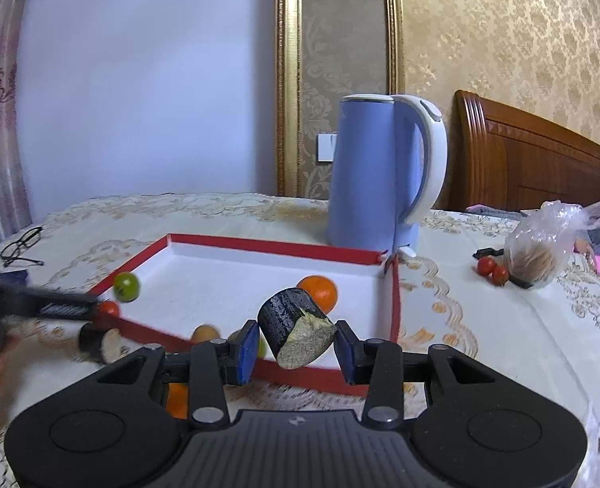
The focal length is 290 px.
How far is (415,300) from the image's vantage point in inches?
12.72

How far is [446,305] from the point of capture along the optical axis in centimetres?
31.0

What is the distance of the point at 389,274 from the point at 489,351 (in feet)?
0.486

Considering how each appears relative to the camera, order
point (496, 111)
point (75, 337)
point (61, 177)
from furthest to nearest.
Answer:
point (61, 177), point (496, 111), point (75, 337)

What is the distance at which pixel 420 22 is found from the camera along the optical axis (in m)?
0.786

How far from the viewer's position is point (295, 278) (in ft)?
1.190

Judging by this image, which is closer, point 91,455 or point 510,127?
point 91,455

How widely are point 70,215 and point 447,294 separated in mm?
886

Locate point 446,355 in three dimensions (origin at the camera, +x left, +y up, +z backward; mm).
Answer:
(-46, -34, -80)

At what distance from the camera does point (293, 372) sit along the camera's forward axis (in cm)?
20.4

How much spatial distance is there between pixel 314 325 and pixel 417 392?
138mm

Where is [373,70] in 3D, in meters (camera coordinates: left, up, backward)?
(-0.236, 0.557, -0.821)

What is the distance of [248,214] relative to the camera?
0.591 meters

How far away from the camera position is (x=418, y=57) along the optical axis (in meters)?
0.841

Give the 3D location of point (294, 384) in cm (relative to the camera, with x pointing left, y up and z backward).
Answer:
(0.4, -10.8, -21.1)

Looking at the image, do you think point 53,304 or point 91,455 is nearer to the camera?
point 91,455

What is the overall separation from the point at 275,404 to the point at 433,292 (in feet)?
0.769

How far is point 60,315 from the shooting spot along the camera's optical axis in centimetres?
16.1

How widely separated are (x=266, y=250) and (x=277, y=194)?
1.940ft

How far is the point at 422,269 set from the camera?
0.391 m

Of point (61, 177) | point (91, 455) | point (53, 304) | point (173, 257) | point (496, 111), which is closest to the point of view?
point (91, 455)

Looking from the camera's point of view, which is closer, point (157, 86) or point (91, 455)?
point (91, 455)

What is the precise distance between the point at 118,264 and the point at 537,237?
58.9 cm
